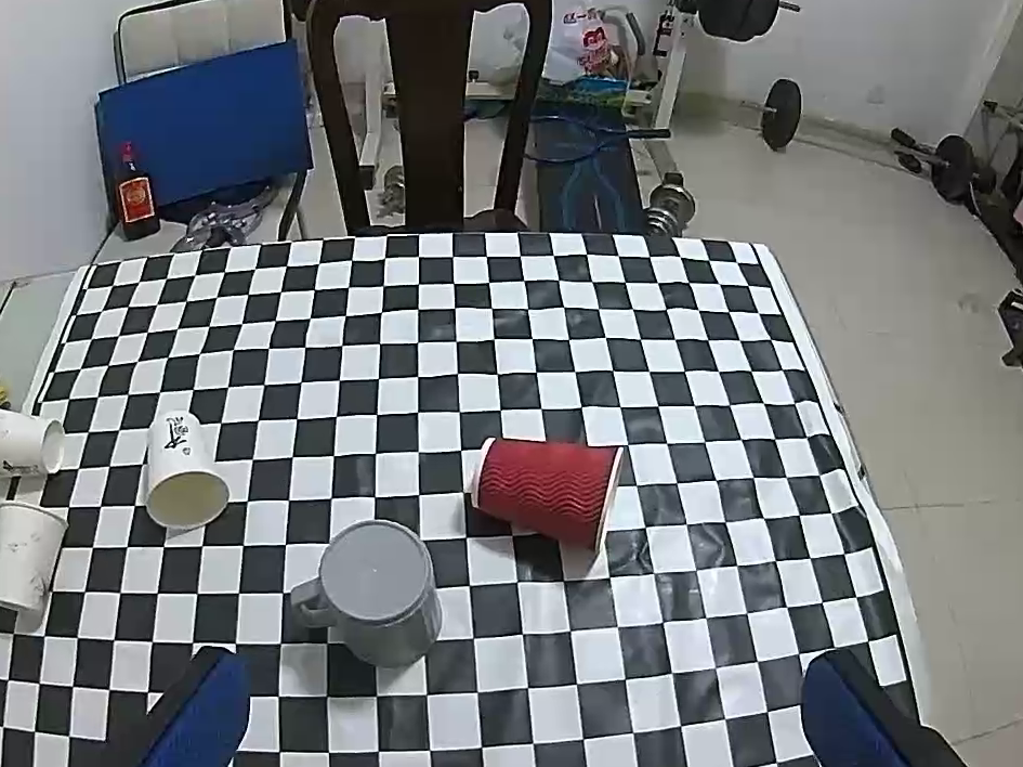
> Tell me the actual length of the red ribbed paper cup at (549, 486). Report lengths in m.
0.110
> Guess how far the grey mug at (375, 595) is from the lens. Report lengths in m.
0.433
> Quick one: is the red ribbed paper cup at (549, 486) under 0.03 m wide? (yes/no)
No
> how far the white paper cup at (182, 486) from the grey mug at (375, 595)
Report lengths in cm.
21.9
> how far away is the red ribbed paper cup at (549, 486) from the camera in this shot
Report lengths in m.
0.522
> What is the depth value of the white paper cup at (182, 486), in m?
0.515
